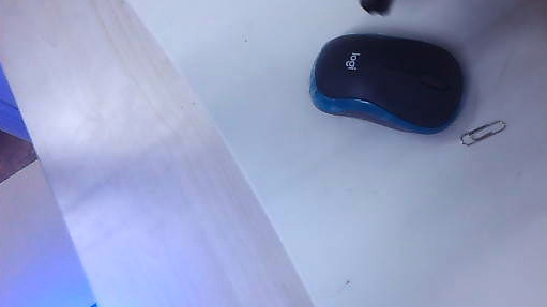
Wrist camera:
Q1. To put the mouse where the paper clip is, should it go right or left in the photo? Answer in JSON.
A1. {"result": "right"}

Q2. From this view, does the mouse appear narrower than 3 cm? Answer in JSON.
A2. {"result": false}

